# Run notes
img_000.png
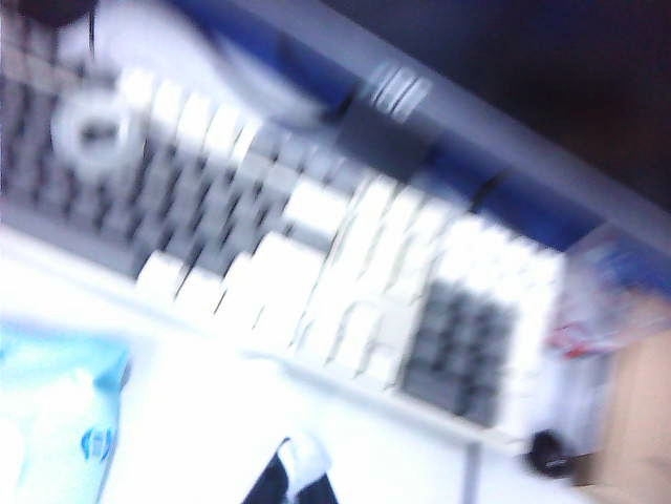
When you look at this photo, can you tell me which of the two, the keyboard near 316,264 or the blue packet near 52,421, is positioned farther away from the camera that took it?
The keyboard
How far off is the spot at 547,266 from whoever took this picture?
12.6 inches
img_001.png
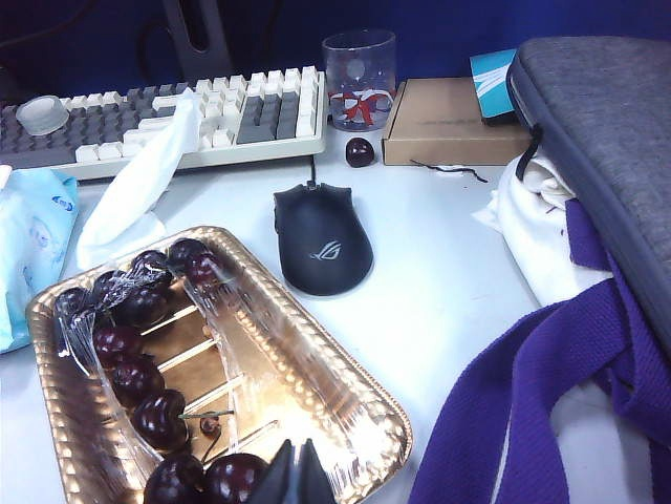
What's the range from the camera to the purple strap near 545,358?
8.4 inches
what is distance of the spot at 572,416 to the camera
9.2 inches
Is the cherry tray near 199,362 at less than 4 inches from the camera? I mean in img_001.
No
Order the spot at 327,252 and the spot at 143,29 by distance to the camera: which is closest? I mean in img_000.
The spot at 327,252
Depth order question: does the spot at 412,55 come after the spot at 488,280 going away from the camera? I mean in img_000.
No
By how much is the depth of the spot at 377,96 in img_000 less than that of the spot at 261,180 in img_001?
10.1 inches
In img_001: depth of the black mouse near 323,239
12.6 inches
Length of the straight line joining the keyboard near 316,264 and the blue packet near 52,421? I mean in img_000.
6.1 inches
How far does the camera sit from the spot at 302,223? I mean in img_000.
11.9 inches
